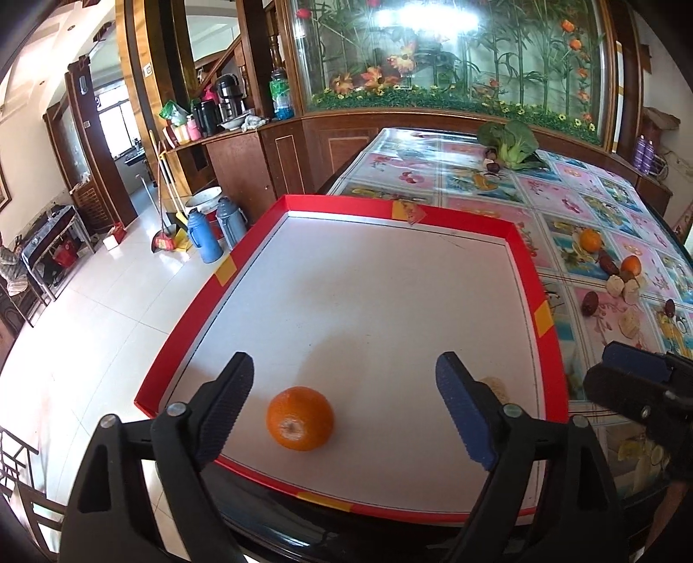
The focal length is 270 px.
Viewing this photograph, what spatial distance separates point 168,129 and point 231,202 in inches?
29.99

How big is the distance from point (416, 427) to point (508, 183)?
16.18 inches

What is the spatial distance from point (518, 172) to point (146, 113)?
217.9cm

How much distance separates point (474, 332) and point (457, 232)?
0.121 meters

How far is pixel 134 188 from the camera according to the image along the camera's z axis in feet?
8.800

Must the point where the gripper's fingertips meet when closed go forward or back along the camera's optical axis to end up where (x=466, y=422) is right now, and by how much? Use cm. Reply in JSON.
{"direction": "back", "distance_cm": 5.6}

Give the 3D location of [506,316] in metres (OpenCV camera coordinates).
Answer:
(0.127, 0.024, 0.178)

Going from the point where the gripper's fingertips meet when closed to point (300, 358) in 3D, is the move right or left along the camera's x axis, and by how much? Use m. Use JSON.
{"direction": "left", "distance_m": 0.028}

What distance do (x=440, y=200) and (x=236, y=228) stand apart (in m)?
1.399

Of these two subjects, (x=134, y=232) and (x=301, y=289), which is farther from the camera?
(x=134, y=232)

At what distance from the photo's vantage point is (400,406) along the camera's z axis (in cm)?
14.1

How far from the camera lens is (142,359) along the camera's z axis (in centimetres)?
106.0

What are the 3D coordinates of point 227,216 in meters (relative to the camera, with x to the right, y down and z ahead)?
(-0.669, -0.396, 1.401)

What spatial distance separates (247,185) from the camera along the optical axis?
141.9 cm

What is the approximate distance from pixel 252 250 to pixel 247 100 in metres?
1.563

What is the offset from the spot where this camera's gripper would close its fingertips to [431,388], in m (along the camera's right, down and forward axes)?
(0.053, 0.027, 0.016)

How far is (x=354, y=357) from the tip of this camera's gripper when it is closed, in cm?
3.8

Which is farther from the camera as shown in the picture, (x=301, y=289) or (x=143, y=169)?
(x=143, y=169)

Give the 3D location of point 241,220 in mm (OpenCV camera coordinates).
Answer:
(-612, -393, 1492)

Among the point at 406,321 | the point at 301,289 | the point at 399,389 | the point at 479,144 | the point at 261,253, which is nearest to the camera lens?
the point at 399,389

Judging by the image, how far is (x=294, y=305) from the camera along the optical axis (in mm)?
201

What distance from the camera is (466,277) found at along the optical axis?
21.2 centimetres

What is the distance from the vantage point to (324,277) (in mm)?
220

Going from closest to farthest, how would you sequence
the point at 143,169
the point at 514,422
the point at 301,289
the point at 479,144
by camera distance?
the point at 514,422 → the point at 301,289 → the point at 479,144 → the point at 143,169

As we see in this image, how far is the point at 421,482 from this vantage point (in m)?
0.108

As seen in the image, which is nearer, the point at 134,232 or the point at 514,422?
the point at 514,422

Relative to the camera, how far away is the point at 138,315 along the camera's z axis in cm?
129.3
